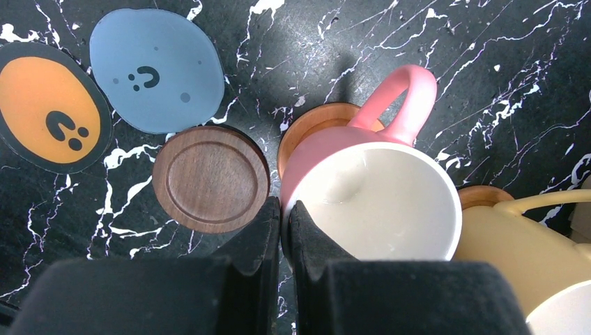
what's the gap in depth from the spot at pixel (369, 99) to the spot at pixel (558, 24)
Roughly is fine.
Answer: 3 centimetres
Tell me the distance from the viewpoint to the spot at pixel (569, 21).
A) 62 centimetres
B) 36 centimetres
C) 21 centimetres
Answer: C
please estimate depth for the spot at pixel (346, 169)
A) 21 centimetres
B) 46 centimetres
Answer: A
